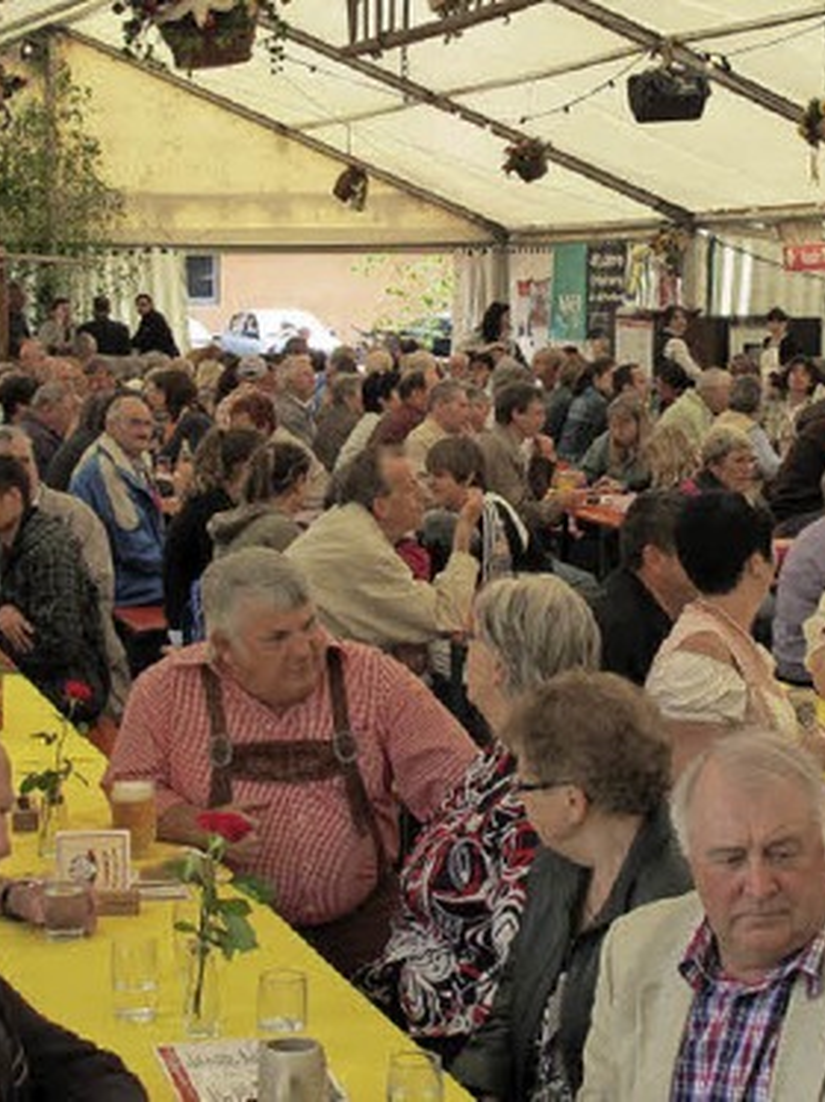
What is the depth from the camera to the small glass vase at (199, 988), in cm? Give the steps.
Opposite edges: (196, 938), (196, 1039)
True size across the line of sight ≈ 14.6 cm
Apparent size = 1039 − 938 = 101 px
Focal length ≈ 2610 px
Distance from the camera = focal length × true size / apparent size = 2610 × 14.6 / 101 = 377.3 cm
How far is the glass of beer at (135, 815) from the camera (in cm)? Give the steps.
Opposite edges: (133, 780), (135, 859)
True size across the line of sight ≈ 14.6 cm
Apparent size = √((135 − 133)² + (859 − 780)²) = 79 px
Distance from the camera = focal length × true size / apparent size = 2610 × 14.6 / 79 = 482.4 cm
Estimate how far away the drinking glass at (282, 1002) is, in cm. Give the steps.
Opposite edges: (282, 968), (282, 1036)
True size across the line of sight ≈ 9.6 cm
Apparent size = 1036 − 968 = 68 px
Distance from the camera = focal length × true size / apparent size = 2610 × 9.6 / 68 = 368.5 cm
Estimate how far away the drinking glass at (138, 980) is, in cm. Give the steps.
Opposite edges: (135, 935), (134, 1023)
True size across the line of sight ≈ 13.1 cm
Apparent size = √((135 − 134)² + (1023 − 935)²) = 88 px
Distance from the camera = focal length × true size / apparent size = 2610 × 13.1 / 88 = 388.5 cm
